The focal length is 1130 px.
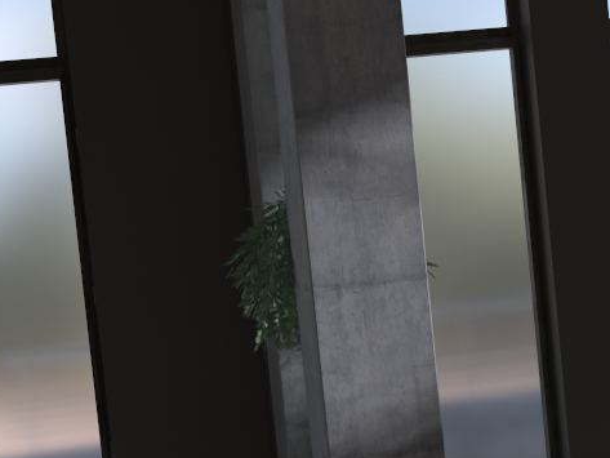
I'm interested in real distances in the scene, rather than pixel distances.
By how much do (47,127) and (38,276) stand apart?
86cm

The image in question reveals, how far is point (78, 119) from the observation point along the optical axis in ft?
20.5

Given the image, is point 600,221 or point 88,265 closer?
point 88,265

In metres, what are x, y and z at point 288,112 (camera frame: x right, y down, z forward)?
(-0.07, -0.49, 4.87)

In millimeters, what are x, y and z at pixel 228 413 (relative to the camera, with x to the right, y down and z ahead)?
(-429, 1041, 6314)

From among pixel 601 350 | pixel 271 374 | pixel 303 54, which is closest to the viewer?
pixel 303 54

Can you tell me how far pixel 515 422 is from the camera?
715 cm

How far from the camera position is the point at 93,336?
6450 millimetres

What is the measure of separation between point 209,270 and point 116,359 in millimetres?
720

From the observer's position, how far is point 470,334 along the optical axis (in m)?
7.12

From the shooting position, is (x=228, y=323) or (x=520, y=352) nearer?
(x=228, y=323)

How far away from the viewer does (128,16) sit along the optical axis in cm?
633

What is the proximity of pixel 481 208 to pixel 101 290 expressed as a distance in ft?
8.11

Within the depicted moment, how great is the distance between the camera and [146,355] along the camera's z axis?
20.5 ft

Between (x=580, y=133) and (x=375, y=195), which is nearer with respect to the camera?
(x=375, y=195)

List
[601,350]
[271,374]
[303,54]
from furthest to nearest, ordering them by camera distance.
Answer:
[601,350] > [271,374] > [303,54]

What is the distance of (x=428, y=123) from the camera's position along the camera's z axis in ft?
23.5

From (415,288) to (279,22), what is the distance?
1.26 metres

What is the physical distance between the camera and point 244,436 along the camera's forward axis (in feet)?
20.7

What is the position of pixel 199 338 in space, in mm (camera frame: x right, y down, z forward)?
(-594, 616, 6305)

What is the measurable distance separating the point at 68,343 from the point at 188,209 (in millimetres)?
1068

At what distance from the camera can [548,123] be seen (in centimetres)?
707

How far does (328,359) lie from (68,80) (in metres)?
2.72
